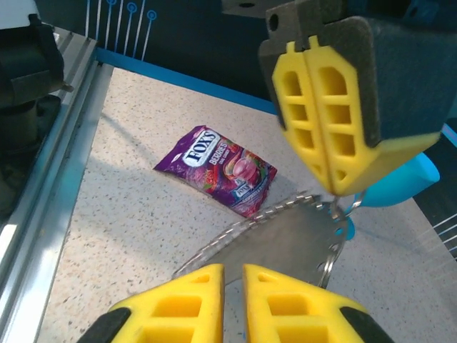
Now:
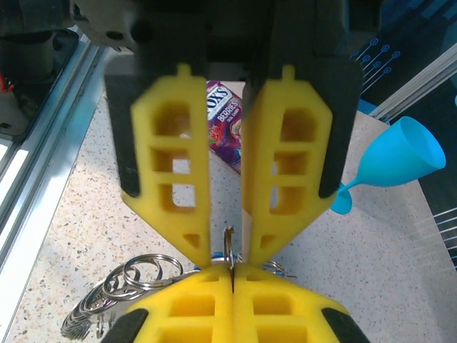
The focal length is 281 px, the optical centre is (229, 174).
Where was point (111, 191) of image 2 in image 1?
[111, 254]
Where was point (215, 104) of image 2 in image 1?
[205, 148]
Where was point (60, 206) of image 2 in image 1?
[56, 280]
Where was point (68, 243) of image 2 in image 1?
[69, 322]
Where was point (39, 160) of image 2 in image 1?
[28, 232]
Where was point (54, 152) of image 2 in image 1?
[45, 221]
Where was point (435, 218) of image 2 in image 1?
[435, 228]
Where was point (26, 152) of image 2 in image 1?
[14, 226]
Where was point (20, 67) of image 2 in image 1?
[3, 138]
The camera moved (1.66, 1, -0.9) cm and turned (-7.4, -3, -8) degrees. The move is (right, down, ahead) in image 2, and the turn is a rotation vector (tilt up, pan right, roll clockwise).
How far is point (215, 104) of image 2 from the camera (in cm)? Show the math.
Same point in image 1: (205, 148)
Lens distortion: small
With the camera's turn undone = (205, 148) rotated by (7.4, 3, 8) degrees = (226, 109)
Shift in x = 226 − 215 = 11 px
Pixels from centre = 226 − 229 = -3 px
Depth = (focal length × move right − pixels from centre × move ahead) ÷ shift = (281 × 1.66 − (-3) × (-0.9)) ÷ 11 = (466.46 − 2.7) ÷ 11 = 463.76 ÷ 11 = 42.2 cm
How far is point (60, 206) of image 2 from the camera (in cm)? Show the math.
Same point in image 1: (56, 280)
Lens distortion: small
With the camera's turn undone = (56, 280) rotated by (7.4, 3, 8) degrees = (71, 216)
Shift in x = 71 − 60 = 11 px
Pixels from centre = 71 − 229 = -158 px
Depth = (focal length × move right − pixels from centre × move ahead) ÷ shift = (281 × 1.66 − (-158) × (-0.9)) ÷ 11 = (466.46 − 142.2) ÷ 11 = 324.26 ÷ 11 = 29.5 cm
